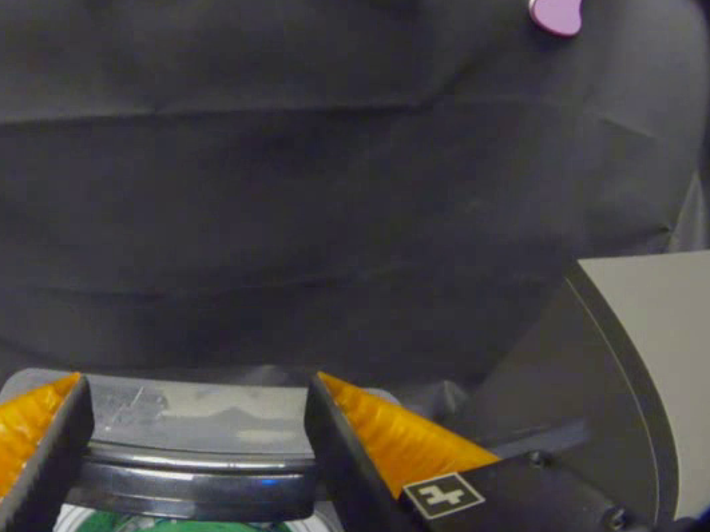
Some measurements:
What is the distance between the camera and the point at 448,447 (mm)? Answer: 113 millimetres
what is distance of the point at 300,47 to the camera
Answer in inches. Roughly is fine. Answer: 12 inches
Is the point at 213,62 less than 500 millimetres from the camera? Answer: Yes
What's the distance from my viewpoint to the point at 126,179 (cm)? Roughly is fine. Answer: 34 centimetres
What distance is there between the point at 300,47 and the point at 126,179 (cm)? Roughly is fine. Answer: 20 centimetres
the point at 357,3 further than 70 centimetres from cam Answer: No
